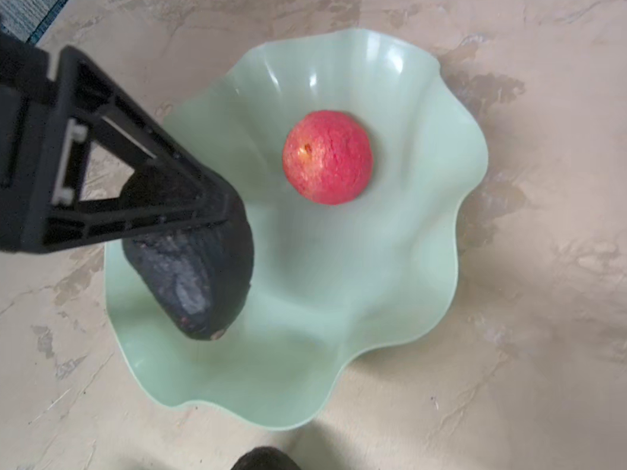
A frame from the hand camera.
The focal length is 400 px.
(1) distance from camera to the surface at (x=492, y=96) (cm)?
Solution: Approx. 27.5 centimeters.
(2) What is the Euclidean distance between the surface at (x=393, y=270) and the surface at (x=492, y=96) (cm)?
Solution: Approx. 14.0 centimeters.
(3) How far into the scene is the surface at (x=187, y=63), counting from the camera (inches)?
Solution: Approx. 17.9 inches.
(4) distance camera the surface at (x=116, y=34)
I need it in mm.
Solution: Approx. 547 millimeters.
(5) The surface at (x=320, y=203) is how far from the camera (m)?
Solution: Approx. 0.266 meters.
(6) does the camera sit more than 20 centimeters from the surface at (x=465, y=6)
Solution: Yes.
